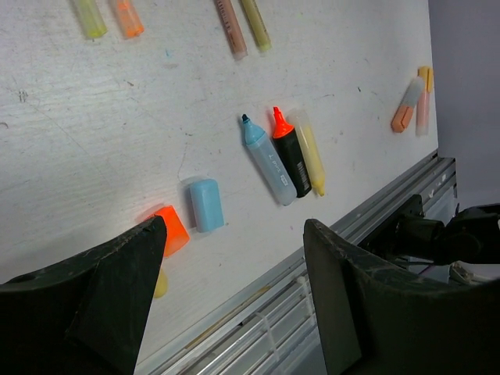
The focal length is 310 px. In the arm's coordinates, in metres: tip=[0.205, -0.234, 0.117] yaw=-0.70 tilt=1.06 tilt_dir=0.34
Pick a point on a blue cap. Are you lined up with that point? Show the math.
Blue cap: at (205, 197)
Where the gripper would land, going straight down: (142, 209)
Error right in the image ≈ 0.044 m
Error up in the image ≈ 0.008 m
Image right, in the arm's axes = (cos(yaw), sin(yaw)) = (cos(-0.70), sin(-0.70)) = (0.765, -0.644)
Image up, in the arm's axes = (-sin(yaw), cos(yaw)) = (0.644, 0.765)
Move = error right * image right + error up * image up = 0.044 * (0.765, -0.644) + 0.008 * (0.644, 0.765) = (0.039, -0.022) m
Goal = tip + move = (0.205, -0.234) + (0.039, -0.022) = (0.244, -0.256) m
Distance to move = sqrt(0.039^2 + (-0.022)^2) = 0.045 m
Lined up (within 0.02 m)? 0.045 >= 0.02, so no
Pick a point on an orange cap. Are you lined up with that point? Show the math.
Orange cap: at (177, 237)
Where the gripper would land, going straight down: (142, 209)
Error right in the image ≈ 0.022 m
Error up in the image ≈ -0.022 m
Image right, in the arm's axes = (cos(yaw), sin(yaw)) = (cos(-0.70), sin(-0.70)) = (0.765, -0.644)
Image up, in the arm's axes = (-sin(yaw), cos(yaw)) = (0.644, 0.765)
Move = error right * image right + error up * image up = 0.022 * (0.765, -0.644) + (-0.022) * (0.644, 0.765) = (0.003, -0.031) m
Goal = tip + move = (0.205, -0.234) + (0.003, -0.031) = (0.208, -0.265) m
Distance to move = sqrt(0.003^2 + (-0.031)^2) = 0.031 m
Lined up (within 0.02 m)? 0.031 >= 0.02, so no
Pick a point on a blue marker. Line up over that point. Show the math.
Blue marker: at (264, 154)
Where the gripper would land, going straight down: (142, 209)
Error right in the image ≈ 0.110 m
Error up in the image ≈ 0.046 m
Image right, in the arm's axes = (cos(yaw), sin(yaw)) = (cos(-0.70), sin(-0.70)) = (0.765, -0.644)
Image up, in the arm's axes = (-sin(yaw), cos(yaw)) = (0.644, 0.765)
Move = error right * image right + error up * image up = 0.110 * (0.765, -0.644) + 0.046 * (0.644, 0.765) = (0.114, -0.036) m
Goal = tip + move = (0.205, -0.234) + (0.114, -0.036) = (0.319, -0.270) m
Distance to move = sqrt(0.114^2 + (-0.036)^2) = 0.120 m
Lined up before the move (within 0.02 m)? 0.120 >= 0.02, so no
